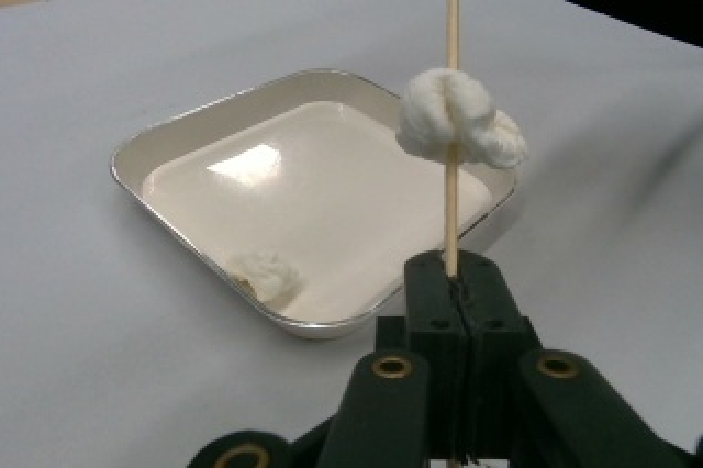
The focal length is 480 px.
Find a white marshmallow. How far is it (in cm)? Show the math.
Position in the image: (255, 269)
Endpoints: (243, 254), (285, 293)
Apparent size = sqrt((285 - 243)**2 + (293 - 254)**2) = 57 px
Physical size ~ 2.3 cm
Depth = focal length * physical size / apparent size = 480 * 2.3 / 57 = 19.4 cm
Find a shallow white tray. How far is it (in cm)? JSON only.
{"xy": [275, 172], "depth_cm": 24.3}
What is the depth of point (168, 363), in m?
0.168
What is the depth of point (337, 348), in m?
0.180
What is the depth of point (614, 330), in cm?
20.0
